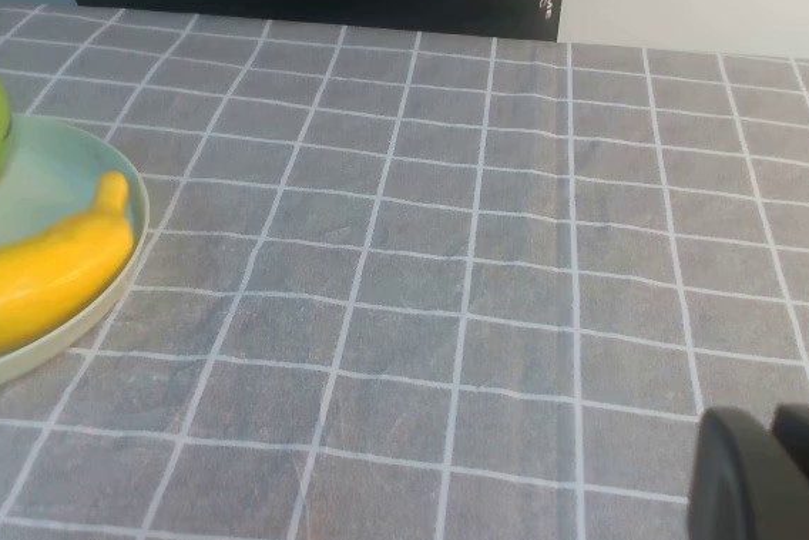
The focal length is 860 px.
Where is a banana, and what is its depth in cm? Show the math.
Pixel: (49, 274)
Opposite edges: (36, 236), (83, 307)
Size in the image = sqrt((83 - 36)^2 + (307 - 236)^2) = 85 px
True size: about 3.3 cm
Depth = focal length * true size / size in the image = 860 * 3.3 / 85 = 33.4 cm
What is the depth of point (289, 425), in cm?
32.8
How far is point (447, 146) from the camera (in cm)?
47.8
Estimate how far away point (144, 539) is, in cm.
28.9
